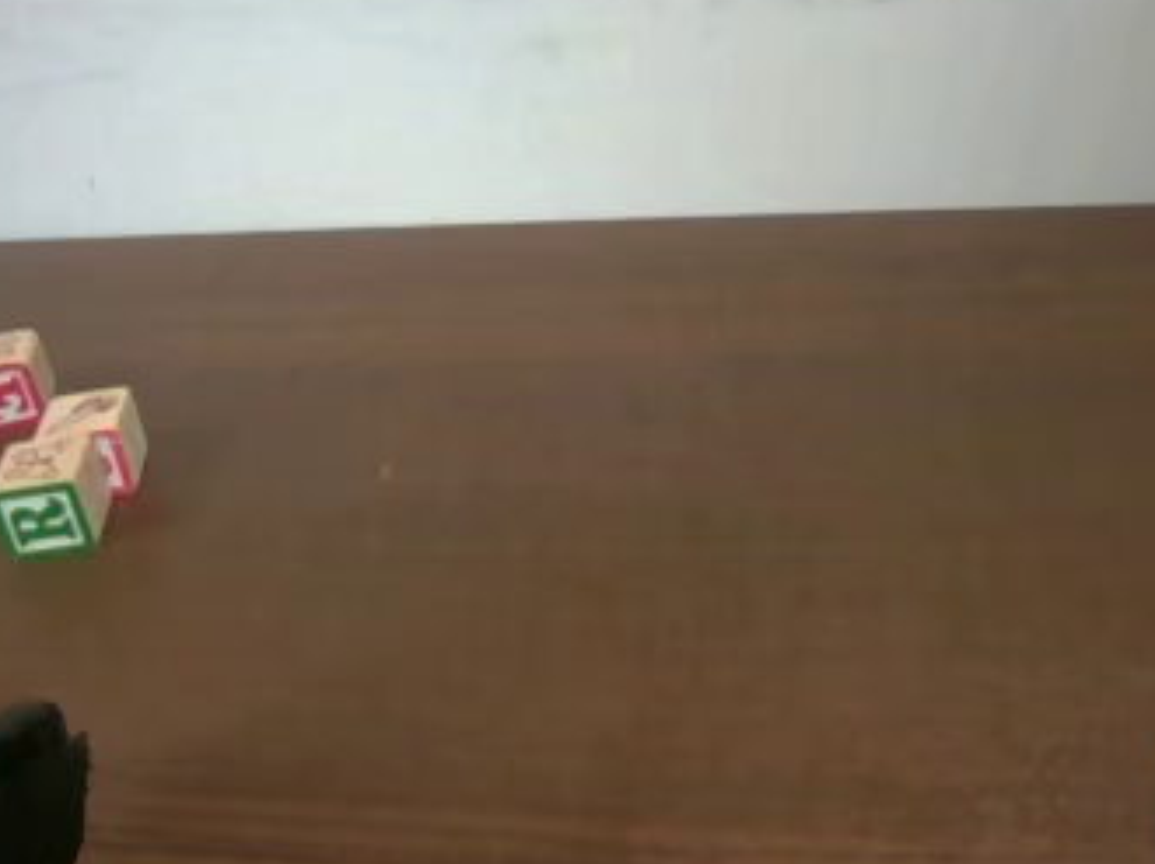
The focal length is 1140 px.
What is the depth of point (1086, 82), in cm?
58.0
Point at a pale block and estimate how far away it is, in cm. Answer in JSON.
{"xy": [85, 411], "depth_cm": 42.3}
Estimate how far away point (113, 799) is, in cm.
30.4
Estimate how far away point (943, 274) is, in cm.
54.7
